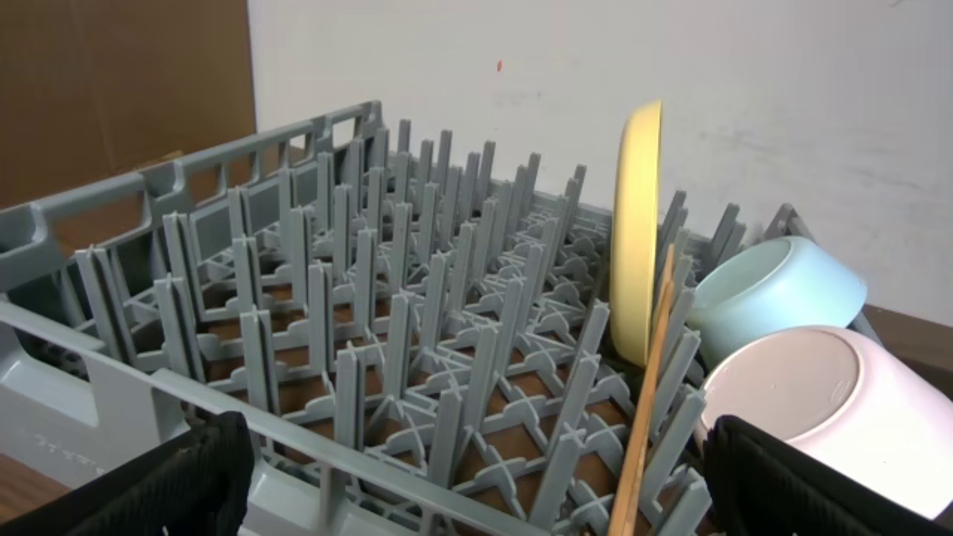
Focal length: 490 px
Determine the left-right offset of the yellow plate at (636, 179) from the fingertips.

The side offset from the fingertips to the yellow plate works out to 3.3 inches right.

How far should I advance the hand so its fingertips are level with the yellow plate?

The along-axis distance from the fingertips to the yellow plate works out to 7.2 inches.

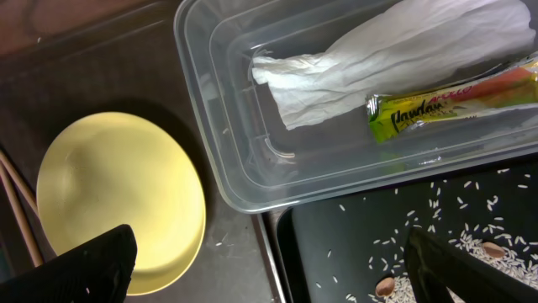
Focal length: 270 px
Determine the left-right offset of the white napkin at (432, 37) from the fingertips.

The side offset from the fingertips to the white napkin works out to 5.1 inches right.

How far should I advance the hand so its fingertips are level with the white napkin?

The along-axis distance from the fingertips to the white napkin works out to 6.2 inches.

